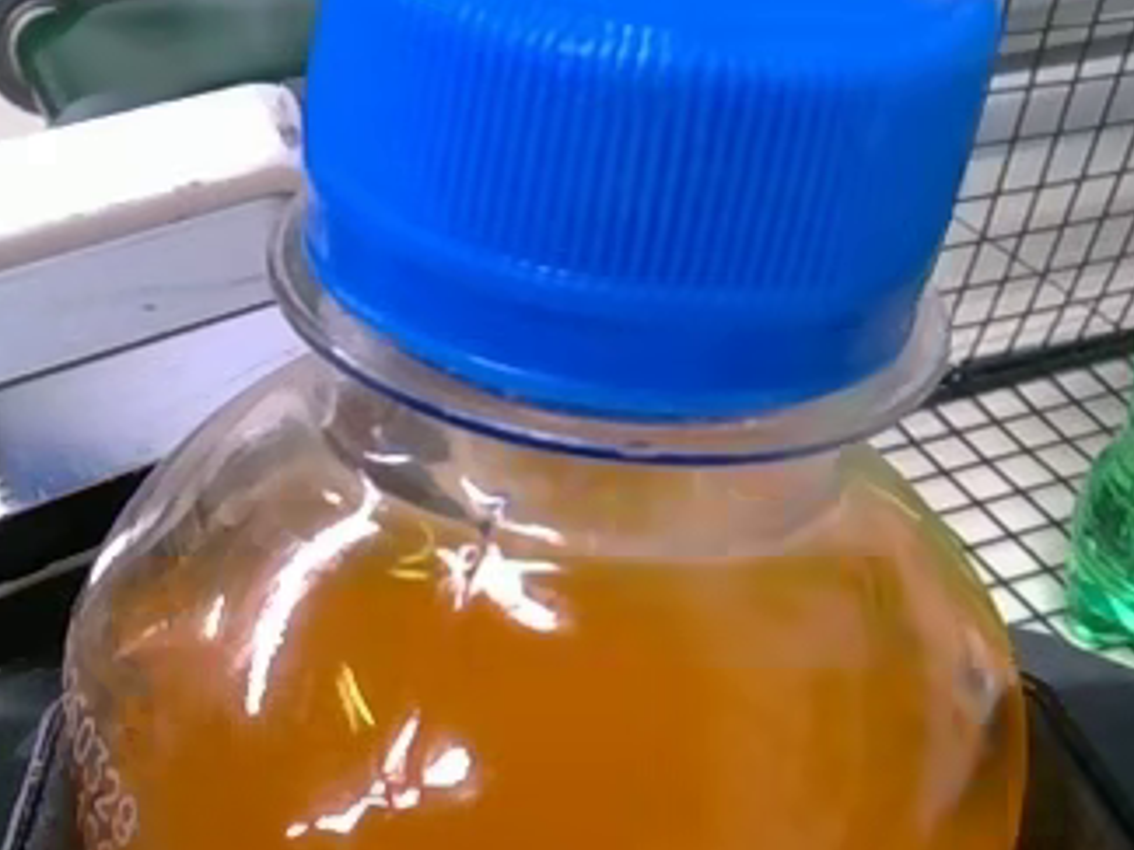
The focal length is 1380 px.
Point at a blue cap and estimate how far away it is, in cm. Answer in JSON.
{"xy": [645, 96], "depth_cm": 5.1}
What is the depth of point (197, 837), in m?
0.068
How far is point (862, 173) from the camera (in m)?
0.053
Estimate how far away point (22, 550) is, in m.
0.101
